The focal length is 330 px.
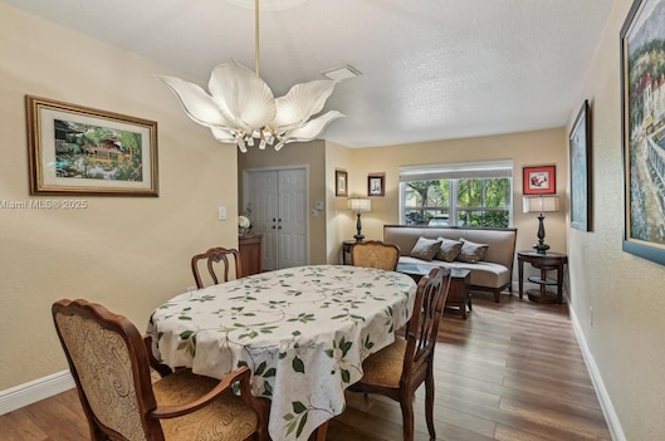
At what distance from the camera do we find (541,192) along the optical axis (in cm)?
473

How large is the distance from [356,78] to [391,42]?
631mm

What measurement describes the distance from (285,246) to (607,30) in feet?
15.9

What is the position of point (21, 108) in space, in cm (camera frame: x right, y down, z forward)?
(-186, -67, 193)

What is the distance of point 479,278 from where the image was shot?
14.2 ft

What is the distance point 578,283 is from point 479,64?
85.2 inches

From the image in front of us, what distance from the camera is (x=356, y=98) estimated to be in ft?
11.0

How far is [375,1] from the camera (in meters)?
1.78

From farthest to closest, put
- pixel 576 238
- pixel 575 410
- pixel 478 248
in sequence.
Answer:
1. pixel 478 248
2. pixel 576 238
3. pixel 575 410

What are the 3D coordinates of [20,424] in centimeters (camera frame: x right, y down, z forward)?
(-173, 112, 187)

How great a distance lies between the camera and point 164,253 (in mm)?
2699

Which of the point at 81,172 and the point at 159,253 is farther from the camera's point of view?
the point at 159,253

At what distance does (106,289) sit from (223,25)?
1959 millimetres

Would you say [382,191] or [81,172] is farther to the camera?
[382,191]

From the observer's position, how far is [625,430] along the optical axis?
1.59 meters

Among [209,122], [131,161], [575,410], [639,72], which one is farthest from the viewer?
[131,161]

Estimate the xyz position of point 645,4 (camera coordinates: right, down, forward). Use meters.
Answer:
(1.12, -0.77, 1.17)

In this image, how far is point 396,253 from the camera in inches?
110

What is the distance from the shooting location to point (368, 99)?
338cm

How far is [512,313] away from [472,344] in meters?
1.20

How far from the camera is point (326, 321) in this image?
4.70 feet

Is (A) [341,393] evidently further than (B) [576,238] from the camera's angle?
No

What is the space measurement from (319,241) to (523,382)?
140 inches
